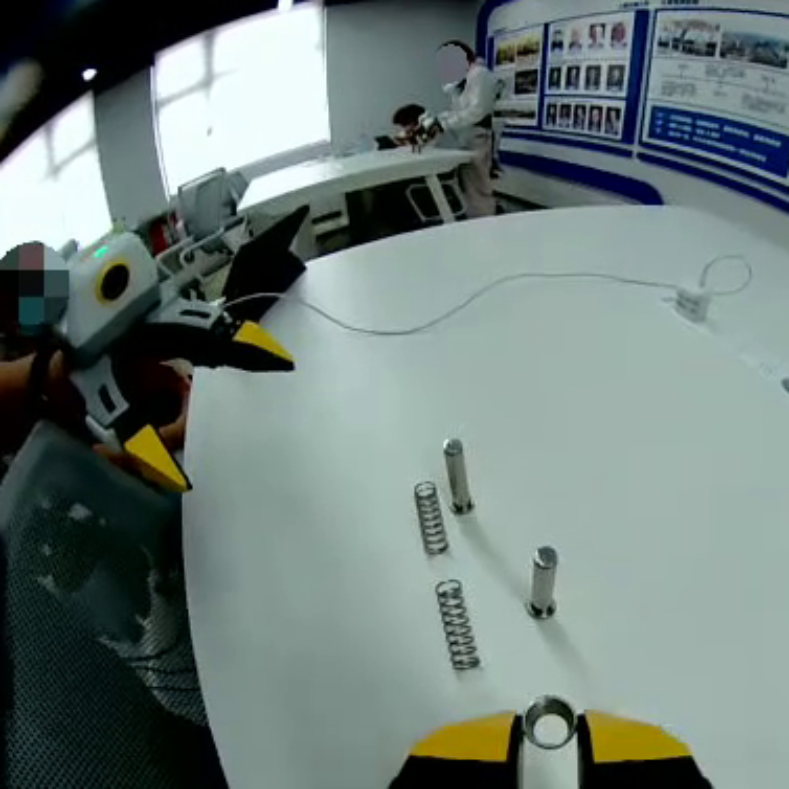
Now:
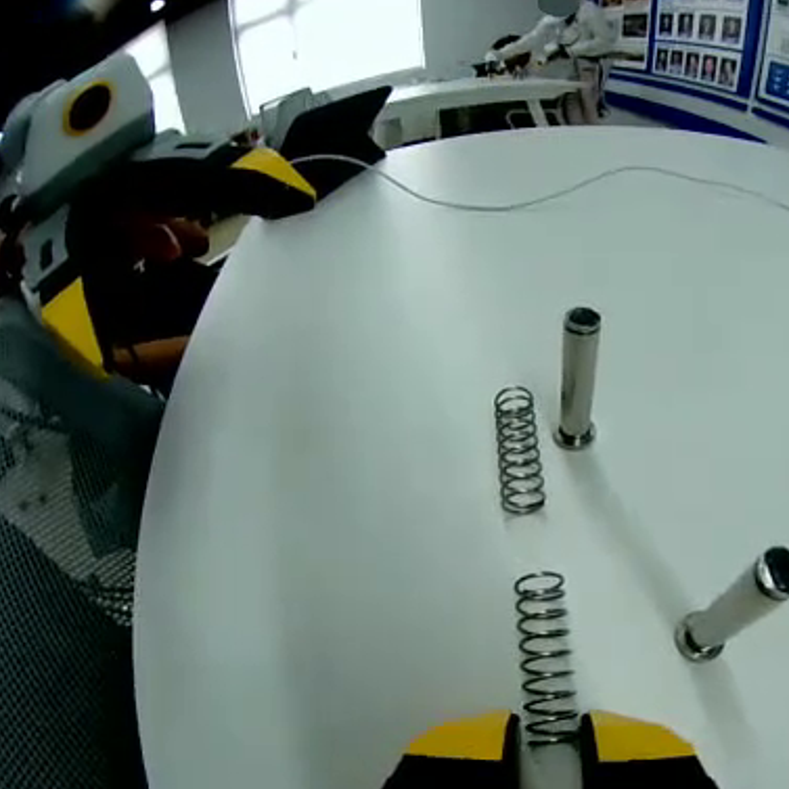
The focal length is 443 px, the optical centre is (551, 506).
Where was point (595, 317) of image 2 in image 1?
[460, 444]
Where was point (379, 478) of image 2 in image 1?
[353, 545]
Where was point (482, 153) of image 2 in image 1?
[389, 267]
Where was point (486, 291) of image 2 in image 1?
[401, 412]
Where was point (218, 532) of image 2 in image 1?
[252, 589]
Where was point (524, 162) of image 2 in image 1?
[422, 275]
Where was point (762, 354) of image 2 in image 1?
[588, 430]
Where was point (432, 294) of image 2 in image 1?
[365, 417]
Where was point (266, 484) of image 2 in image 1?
[280, 556]
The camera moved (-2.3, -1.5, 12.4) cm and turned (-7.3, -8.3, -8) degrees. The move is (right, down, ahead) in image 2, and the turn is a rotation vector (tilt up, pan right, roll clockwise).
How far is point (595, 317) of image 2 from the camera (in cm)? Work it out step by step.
Same point in image 1: (460, 444)
Lens distortion: too large to triangulate
Estimated depth ≈ 12.7 cm
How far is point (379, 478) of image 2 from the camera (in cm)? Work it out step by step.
Same point in image 1: (353, 545)
Lens distortion: too large to triangulate
Estimated depth ≈ 16.5 cm
